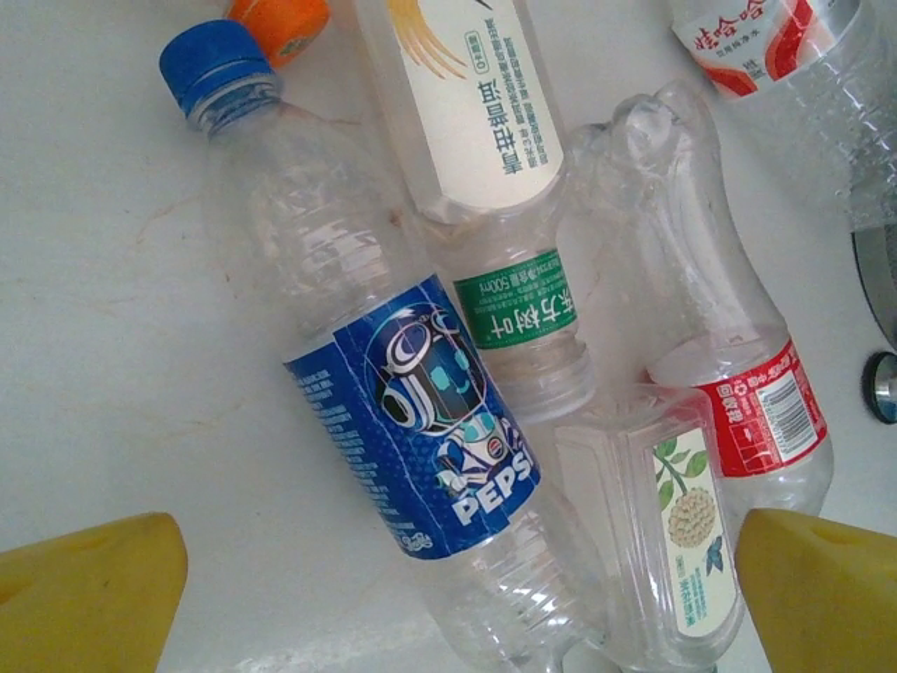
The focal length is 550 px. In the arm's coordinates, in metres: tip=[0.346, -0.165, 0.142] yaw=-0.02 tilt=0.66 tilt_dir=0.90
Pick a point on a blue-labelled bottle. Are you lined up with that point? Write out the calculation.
Blue-labelled bottle: at (303, 213)
Spot straight below the gripper: (339, 464)
Error right in the picture ≈ -0.014 m
Error up in the picture ≈ 0.074 m
Picture right, in the arm's axes = (cos(yaw), sin(yaw)) = (cos(-0.02), sin(-0.02)) = (1.000, -0.020)
Picture up, in the arm's axes = (-sin(yaw), cos(yaw)) = (0.020, 1.000)
Move = error right × picture right + error up × picture up = -0.014 × (1.000, -0.020) + 0.074 × (0.020, 1.000) = (-0.013, 0.074) m
Target = tip + move = (0.346, -0.165) + (-0.013, 0.074) = (0.333, -0.091) m
Length of the move = √((-0.013)² + 0.074²) = 0.075 m
Lined up (within 0.02 m)? 0.075 ≥ 0.02, so no
